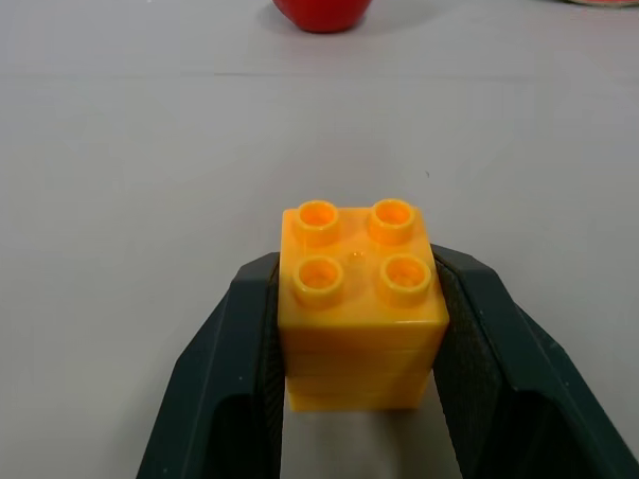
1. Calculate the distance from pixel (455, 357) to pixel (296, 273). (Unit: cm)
3.2
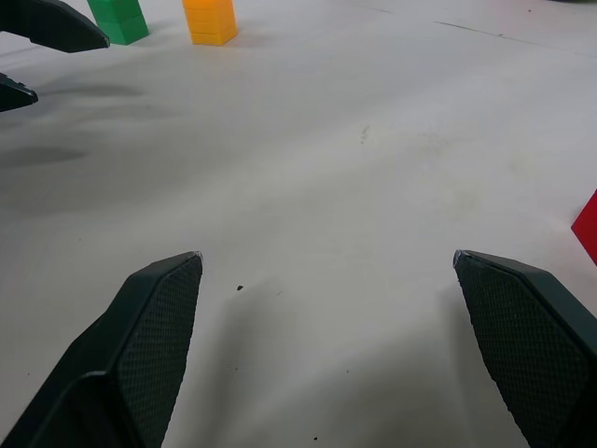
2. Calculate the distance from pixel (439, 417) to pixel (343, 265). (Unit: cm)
6.0
